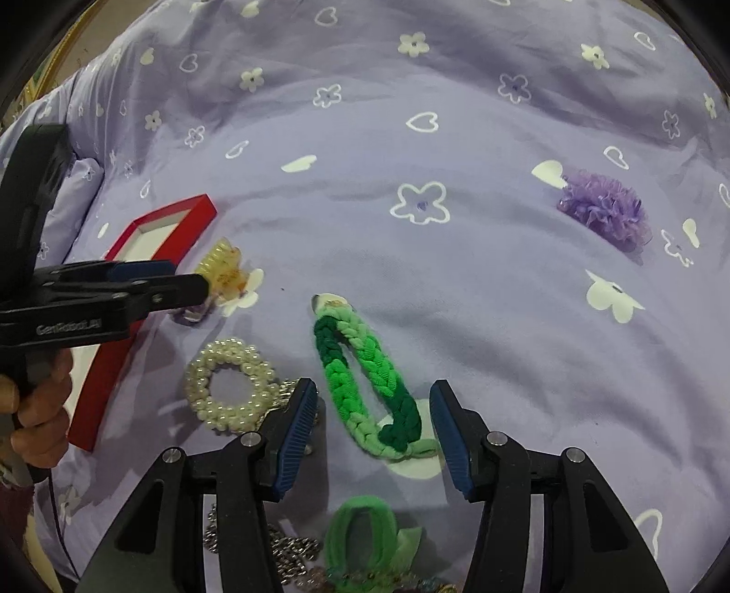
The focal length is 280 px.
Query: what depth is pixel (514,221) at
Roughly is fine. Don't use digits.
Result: seventeen centimetres
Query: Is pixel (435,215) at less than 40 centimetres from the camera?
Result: yep
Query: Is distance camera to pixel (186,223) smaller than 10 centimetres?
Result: nope
